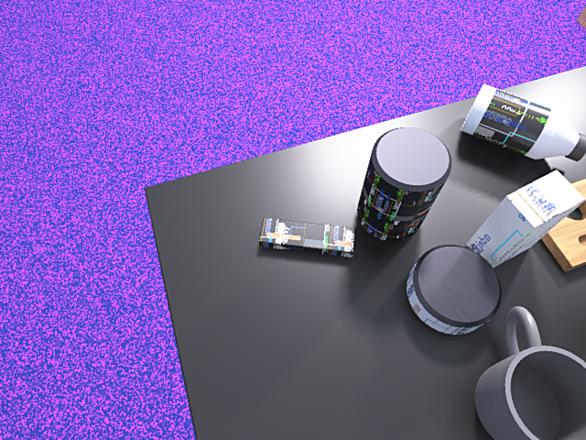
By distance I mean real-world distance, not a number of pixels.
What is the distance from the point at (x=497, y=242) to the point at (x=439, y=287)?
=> Approximately 7.4cm.
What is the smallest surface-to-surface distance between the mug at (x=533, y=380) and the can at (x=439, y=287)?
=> Approximately 0.8cm.
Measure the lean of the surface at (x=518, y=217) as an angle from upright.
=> Approximately 1°.
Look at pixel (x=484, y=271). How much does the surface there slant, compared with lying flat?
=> Approximately 0°.
